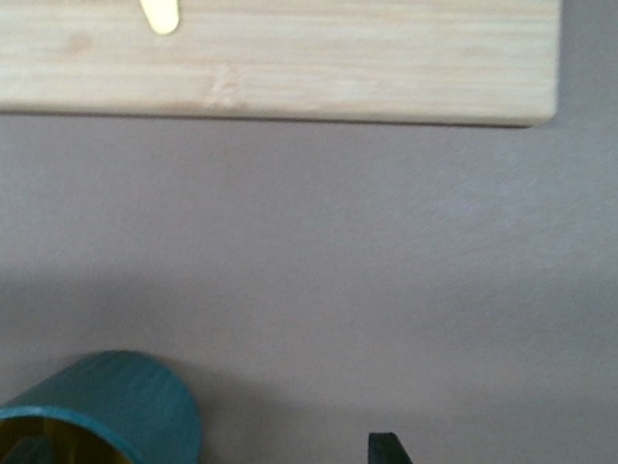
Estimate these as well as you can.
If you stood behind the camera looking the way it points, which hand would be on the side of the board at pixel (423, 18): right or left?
right

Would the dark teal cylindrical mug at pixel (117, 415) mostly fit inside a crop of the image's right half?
no

